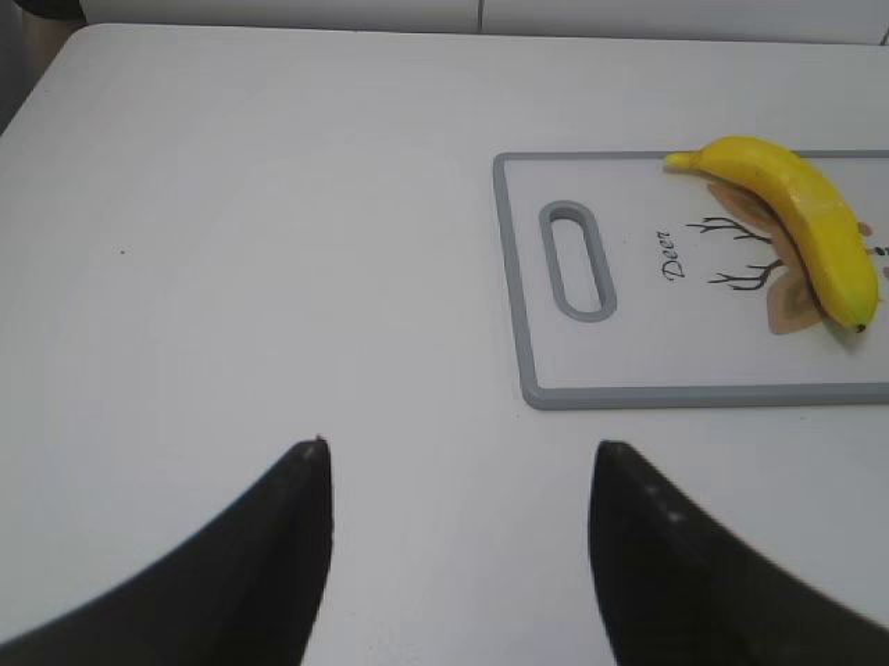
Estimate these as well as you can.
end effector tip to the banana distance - 42 centimeters
